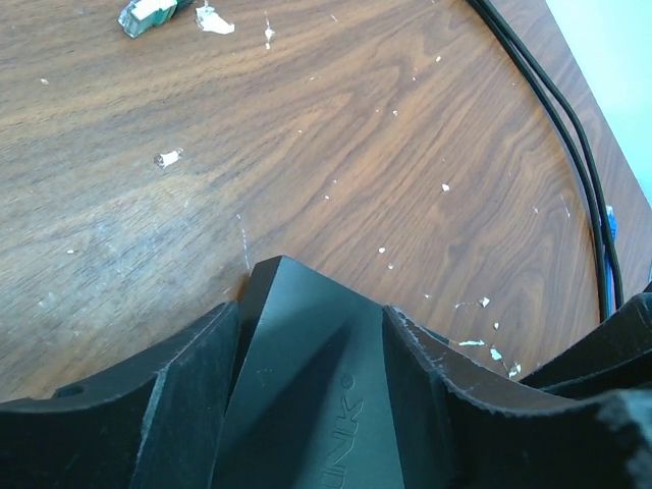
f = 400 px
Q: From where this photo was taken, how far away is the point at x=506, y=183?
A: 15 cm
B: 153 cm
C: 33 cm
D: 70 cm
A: C
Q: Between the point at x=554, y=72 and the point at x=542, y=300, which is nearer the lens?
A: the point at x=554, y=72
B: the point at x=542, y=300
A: B
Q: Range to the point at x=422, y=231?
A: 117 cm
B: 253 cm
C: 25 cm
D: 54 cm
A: C
